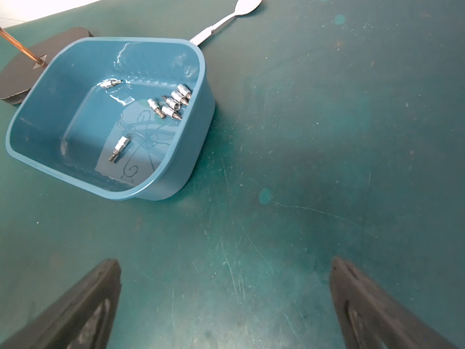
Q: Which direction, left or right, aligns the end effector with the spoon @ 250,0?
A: right
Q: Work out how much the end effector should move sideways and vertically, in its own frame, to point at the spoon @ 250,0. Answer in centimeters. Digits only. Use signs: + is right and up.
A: (4.4, 12.7)
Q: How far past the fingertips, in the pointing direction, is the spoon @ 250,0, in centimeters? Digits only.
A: 31.4
